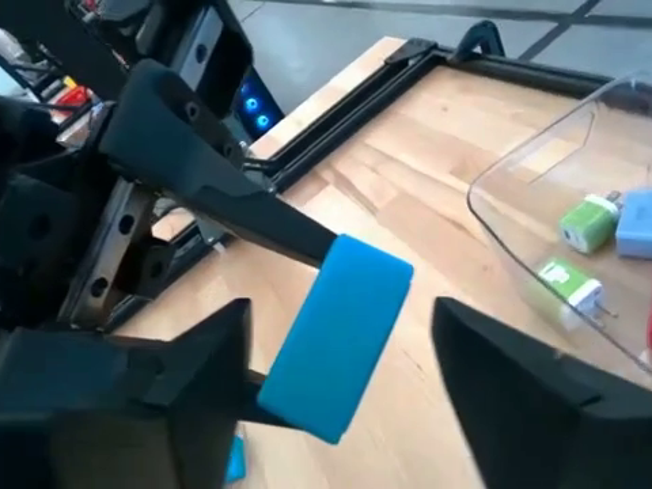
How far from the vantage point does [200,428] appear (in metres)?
0.068

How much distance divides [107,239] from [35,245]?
0.019m

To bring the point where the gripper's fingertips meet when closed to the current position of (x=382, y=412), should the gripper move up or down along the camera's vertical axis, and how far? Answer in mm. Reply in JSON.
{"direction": "down", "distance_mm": 119}

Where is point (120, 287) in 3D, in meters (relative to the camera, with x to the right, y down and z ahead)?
(-0.068, 0.014, 0.143)

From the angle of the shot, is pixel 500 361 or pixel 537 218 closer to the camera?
pixel 500 361

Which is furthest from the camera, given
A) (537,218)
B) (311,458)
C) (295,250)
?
(537,218)

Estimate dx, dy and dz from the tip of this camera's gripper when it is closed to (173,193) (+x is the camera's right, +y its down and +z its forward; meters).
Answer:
(-0.047, -0.032, 0.009)

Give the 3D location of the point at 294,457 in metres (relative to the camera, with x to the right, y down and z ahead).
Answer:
(-0.027, 0.180, 0.372)

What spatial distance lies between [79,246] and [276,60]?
357.7 centimetres

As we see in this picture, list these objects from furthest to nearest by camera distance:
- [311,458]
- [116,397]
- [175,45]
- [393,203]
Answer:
[393,203] > [311,458] > [175,45] > [116,397]

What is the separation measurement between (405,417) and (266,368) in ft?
0.515

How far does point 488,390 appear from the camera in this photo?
0.082 meters

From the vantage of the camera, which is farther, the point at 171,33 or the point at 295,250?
the point at 171,33

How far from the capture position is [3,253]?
108 millimetres

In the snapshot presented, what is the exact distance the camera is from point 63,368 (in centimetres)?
10.2

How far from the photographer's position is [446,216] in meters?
0.461

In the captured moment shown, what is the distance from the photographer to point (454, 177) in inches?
19.31

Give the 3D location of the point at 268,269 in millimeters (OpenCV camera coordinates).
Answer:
(-72, 31, 544)

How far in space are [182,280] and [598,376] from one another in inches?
23.81

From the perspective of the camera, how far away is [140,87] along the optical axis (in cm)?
11.1

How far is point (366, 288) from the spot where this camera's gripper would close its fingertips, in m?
0.029

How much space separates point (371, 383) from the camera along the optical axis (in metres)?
0.381

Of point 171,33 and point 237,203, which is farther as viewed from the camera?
point 171,33

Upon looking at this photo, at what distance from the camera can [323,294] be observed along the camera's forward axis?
0.082 meters

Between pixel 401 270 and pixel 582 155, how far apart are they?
1.381 feet

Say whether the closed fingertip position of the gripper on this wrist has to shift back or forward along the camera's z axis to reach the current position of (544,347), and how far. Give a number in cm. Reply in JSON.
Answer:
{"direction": "back", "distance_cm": 3.1}

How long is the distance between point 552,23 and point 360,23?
1.412 m
